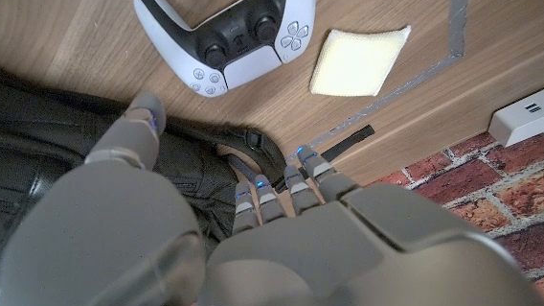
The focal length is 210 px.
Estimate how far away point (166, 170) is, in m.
0.251
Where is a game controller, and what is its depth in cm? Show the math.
Location: (250, 38)
Edge pixels: (153, 43), (307, 43)
Apparent span = 307 - 153 = 154 px
Actual span ≈ 14.8 cm
Distance from the camera = focal length * actual span / apparent span = 210 * 14.8 / 154 = 20.2 cm
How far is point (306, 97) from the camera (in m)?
0.320
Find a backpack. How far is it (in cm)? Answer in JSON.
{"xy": [25, 129], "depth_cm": 18.9}
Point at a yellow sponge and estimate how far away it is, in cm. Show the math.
Location: (357, 59)
Edge pixels: (360, 34), (360, 95)
Apparent span = 95 - 34 = 61 px
Actual span ≈ 7.6 cm
Distance from the camera = focal length * actual span / apparent span = 210 * 7.6 / 61 = 26.2 cm
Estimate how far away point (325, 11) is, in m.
0.235
